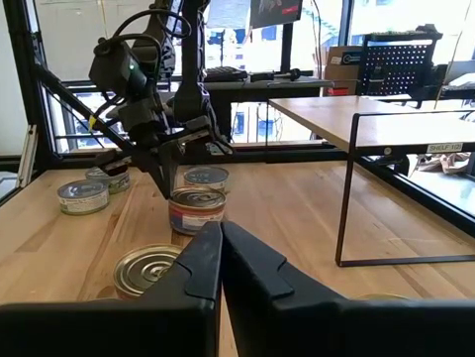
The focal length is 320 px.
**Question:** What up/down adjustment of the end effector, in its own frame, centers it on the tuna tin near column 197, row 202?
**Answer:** Down 5.3 inches.

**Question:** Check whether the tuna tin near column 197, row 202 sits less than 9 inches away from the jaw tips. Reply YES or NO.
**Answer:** NO.

